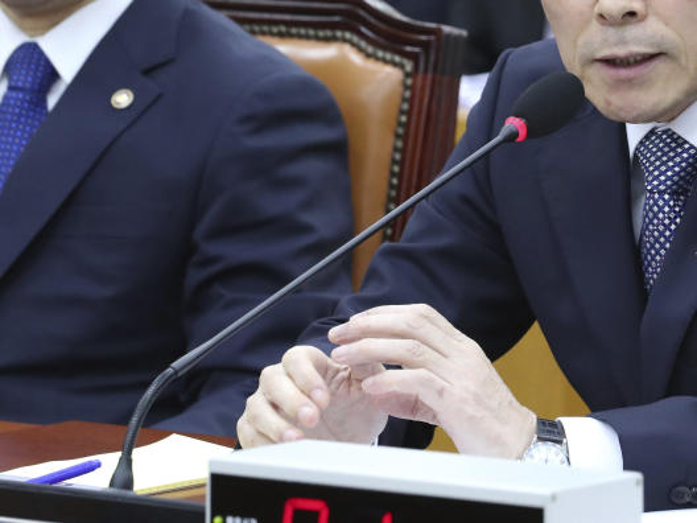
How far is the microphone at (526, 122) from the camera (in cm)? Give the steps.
Edges: (118, 459), (574, 77)
Real size across the view ≈ 38.7 cm
Size in the image = √((574 - 118)² + (459 - 77)²) = 595 px
Focal length ≈ 7030 px
Depth = focal length × real size / size in the image = 7030 × 38.7 / 595 = 457.2 cm
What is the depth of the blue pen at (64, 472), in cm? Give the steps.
Edges: (31, 483), (99, 460)
Real size across the view ≈ 4.6 cm
Size in the image = √((99 - 31)² + (483 - 460)²) = 72 px
Depth = focal length × real size / size in the image = 7030 × 4.6 / 72 = 449.1 cm
